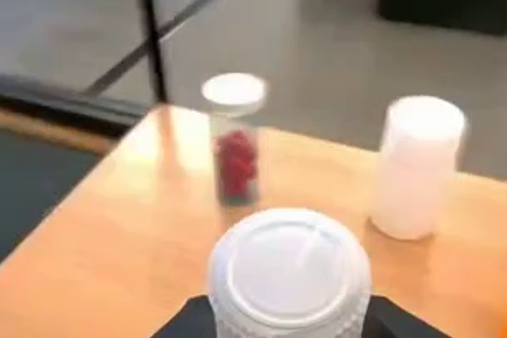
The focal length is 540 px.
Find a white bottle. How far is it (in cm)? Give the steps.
Position in the image: (424, 131)
Edge pixels: (398, 237), (432, 98)
Span in pixels = √((432 - 398)² + (237 - 98)²) = 143 px
Real span ≈ 6.4 cm
Depth = focal length · real span / span in pixels = 540 · 6.4 / 143 = 24.2 cm
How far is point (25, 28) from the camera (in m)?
2.409
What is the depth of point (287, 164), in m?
0.300
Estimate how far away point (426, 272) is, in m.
0.243
